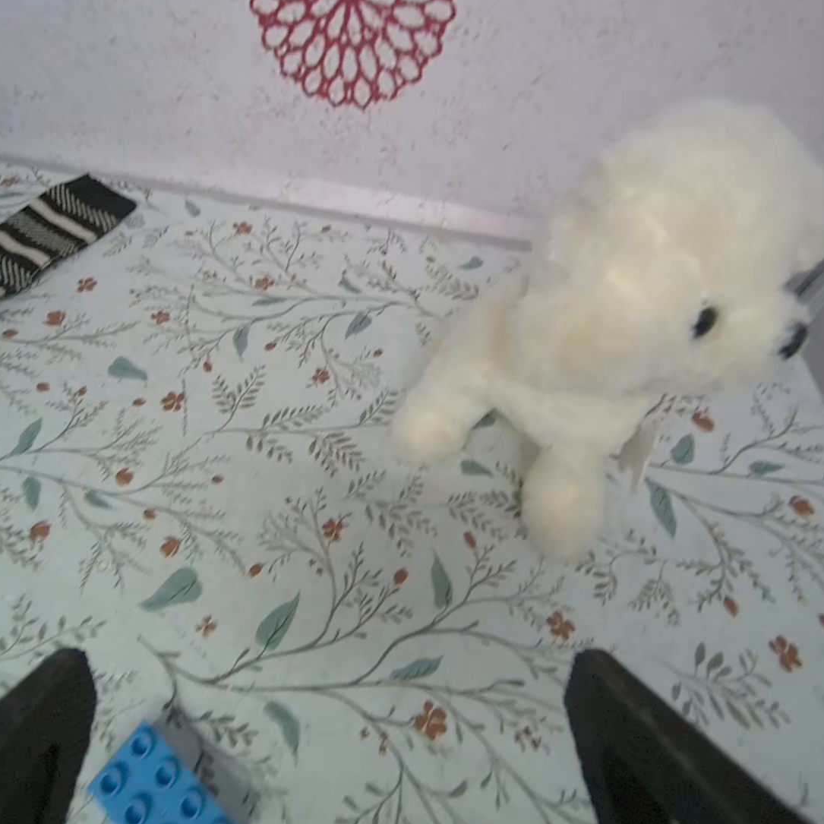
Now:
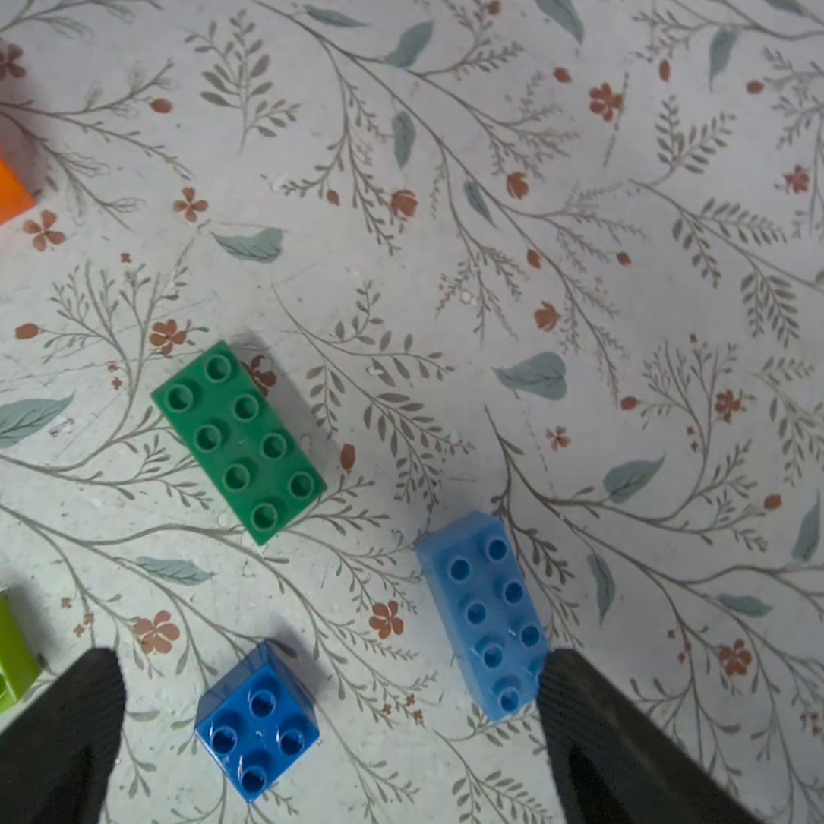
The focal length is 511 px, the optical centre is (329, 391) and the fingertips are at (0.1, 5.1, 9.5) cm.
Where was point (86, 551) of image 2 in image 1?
out of view
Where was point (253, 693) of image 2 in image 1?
out of view
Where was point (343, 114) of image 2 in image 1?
out of view
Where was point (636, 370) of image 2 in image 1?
[253, 544]
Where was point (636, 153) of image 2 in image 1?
[204, 417]
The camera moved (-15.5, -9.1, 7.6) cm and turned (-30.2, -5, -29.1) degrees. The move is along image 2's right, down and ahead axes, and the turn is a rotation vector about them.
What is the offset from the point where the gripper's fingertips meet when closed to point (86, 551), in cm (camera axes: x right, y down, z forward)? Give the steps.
Same point in image 1: out of view, so can't triangulate
Depth ≈ 19.0 cm
Right of the camera ≈ -9.1 cm
Down from the camera ≈ 5.6 cm
Offset = (right, down, depth) - fingertips = (-9.1, 5.6, 19.0) - (0.1, 5.1, 9.5) = (-9.2, 0.5, 9.5) cm
Between the fingers? no
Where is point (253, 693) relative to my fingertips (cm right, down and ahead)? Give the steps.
Same point in image 1: out of view, so can't triangulate
Depth ≈ 17.6 cm
Right of the camera ≈ -2.6 cm
Down from the camera ≈ 9.7 cm
Offset = (right, down, depth) - fingertips = (-2.6, 9.7, 17.6) - (0.1, 5.1, 9.5) = (-2.7, 4.6, 8.1) cm
Between the fingers? no
